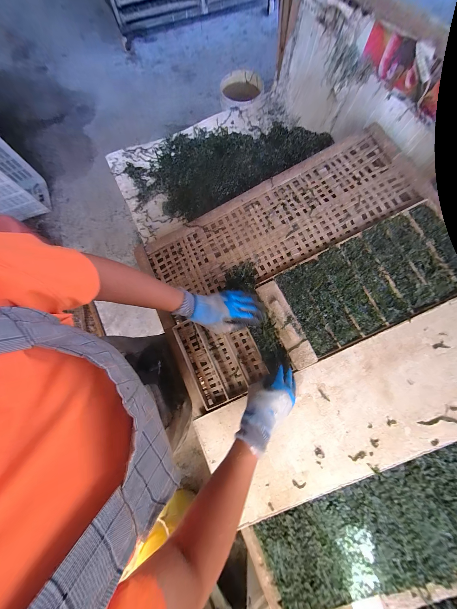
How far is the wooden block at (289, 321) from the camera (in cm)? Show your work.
Edge pixels: (265, 283), (307, 367)
Physical span ≈ 22.3 cm
Span in pixels = sqrt((307 - 265)^2 + (367 - 283)^2) = 94 px
Focal length ≈ 200 px
Depth = focal length * physical span / span in pixels = 200 * 22.3 / 94 = 47.4 cm
